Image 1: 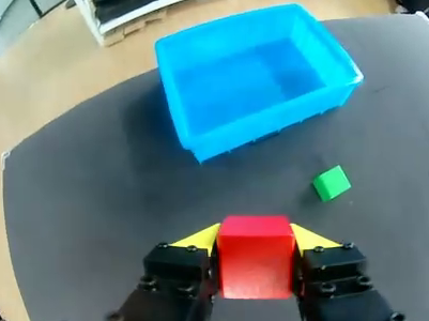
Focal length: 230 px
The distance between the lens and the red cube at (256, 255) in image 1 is 86 mm.
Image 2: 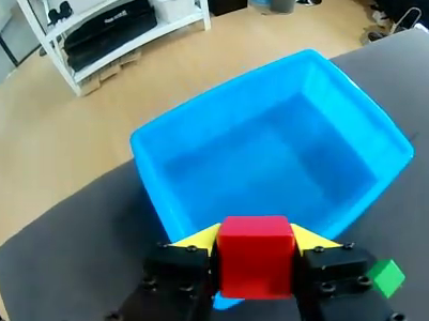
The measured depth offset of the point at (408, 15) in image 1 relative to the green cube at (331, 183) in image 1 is 115 mm.
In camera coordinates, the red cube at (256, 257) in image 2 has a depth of 86 mm.
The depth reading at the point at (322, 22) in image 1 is 340 mm.
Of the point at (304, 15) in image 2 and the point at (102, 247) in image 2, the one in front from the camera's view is the point at (102, 247) in image 2.
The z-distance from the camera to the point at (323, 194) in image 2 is 220 mm.
